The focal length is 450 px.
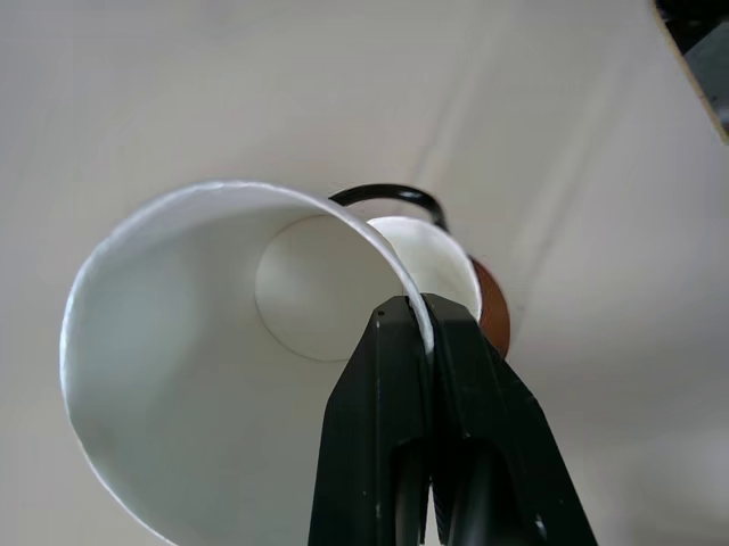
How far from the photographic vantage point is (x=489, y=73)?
313mm

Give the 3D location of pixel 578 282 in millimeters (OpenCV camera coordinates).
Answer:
(131, 5, 276)

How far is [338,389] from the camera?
67 mm

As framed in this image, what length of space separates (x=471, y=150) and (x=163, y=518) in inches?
11.04

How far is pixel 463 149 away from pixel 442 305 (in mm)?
251

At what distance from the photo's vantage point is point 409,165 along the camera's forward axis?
0.316 meters

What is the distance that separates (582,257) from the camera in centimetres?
27.8

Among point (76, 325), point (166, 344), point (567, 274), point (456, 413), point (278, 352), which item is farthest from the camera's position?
point (567, 274)

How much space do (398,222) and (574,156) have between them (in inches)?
6.30

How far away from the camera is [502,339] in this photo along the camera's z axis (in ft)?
0.911

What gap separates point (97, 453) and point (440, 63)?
322 mm

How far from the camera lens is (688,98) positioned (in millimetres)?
279

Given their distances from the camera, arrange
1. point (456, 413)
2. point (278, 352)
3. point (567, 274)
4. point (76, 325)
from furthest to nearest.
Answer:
point (567, 274) > point (278, 352) > point (76, 325) > point (456, 413)

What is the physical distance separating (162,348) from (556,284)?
0.785 ft

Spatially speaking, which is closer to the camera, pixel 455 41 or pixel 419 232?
pixel 419 232

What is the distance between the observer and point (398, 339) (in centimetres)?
7.2

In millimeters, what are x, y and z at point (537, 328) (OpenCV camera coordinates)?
(106, 33, 277)

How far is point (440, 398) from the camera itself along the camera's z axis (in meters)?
0.066

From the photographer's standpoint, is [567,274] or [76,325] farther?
[567,274]

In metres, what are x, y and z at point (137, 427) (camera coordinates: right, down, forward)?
(-0.047, 0.032, 0.092)

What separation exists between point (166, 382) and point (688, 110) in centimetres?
32.8

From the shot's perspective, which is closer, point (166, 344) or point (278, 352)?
point (166, 344)

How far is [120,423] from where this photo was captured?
3.53 inches
